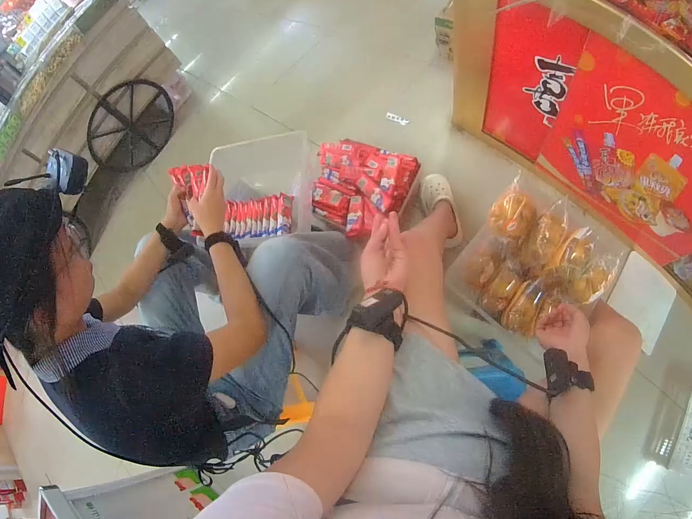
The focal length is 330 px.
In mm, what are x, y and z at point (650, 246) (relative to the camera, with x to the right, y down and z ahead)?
(1016, -25, 758)

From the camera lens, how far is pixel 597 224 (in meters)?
0.92

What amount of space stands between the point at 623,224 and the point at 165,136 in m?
2.07

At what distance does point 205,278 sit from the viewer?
0.89m

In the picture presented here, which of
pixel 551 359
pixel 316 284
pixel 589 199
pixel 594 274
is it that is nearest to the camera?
pixel 551 359

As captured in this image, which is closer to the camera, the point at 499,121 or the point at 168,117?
the point at 499,121

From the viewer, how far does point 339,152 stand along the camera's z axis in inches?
39.97

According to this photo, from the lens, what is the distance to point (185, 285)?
2.497ft

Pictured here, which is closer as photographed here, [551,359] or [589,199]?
[551,359]

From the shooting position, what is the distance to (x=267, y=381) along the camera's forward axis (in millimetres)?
632

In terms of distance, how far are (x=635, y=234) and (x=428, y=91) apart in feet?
3.14

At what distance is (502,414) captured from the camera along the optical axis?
1.224ft

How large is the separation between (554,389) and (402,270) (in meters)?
0.29

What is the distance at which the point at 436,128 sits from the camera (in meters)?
1.15

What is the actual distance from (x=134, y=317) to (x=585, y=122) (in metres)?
1.23

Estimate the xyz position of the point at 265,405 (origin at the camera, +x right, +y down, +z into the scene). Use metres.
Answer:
(-0.174, 0.310, 0.639)

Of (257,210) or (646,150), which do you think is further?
(257,210)

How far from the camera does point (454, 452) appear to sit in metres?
0.33

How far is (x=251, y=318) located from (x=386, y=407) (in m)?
0.30

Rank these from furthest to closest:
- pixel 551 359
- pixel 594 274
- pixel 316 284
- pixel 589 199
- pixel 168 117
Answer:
pixel 168 117
pixel 589 199
pixel 316 284
pixel 594 274
pixel 551 359

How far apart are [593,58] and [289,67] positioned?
134.2 cm

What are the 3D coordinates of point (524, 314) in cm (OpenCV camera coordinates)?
(36.8, 11.9, 61.1)

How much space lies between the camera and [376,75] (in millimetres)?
1243
